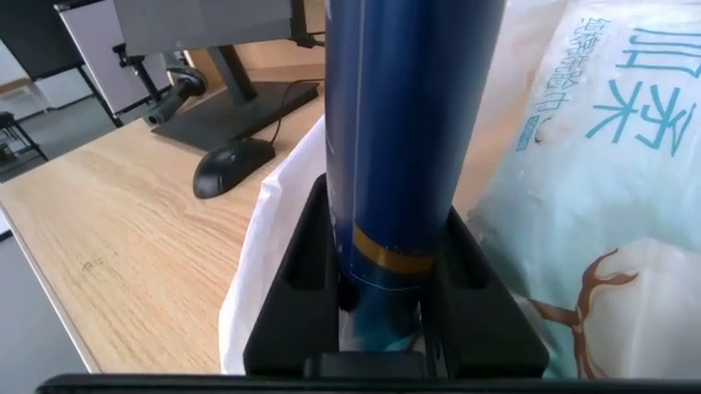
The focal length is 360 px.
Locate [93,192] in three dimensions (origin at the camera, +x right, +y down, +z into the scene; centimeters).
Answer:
(-31.8, -0.6, 43.7)

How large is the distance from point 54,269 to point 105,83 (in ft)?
2.703

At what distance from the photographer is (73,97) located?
3.451 m

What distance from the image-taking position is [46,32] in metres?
2.238

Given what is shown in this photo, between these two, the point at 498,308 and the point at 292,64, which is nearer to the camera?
the point at 498,308

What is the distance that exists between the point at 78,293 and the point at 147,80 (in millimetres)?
905

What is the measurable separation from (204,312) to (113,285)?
0.100 meters

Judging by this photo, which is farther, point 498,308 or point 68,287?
point 68,287

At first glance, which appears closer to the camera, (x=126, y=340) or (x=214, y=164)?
(x=126, y=340)

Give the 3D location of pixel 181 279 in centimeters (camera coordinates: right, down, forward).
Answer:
(-11.8, 5.8, 24.8)

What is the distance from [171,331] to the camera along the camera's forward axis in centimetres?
21.1

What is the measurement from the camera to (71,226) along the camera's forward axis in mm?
370

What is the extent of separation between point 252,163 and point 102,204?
0.190 metres

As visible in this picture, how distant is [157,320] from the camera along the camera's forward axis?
0.221m

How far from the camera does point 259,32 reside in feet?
1.114

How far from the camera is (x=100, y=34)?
0.894 meters

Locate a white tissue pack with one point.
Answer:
(592,186)

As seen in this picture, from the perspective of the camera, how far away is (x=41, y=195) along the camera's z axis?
0.486 m
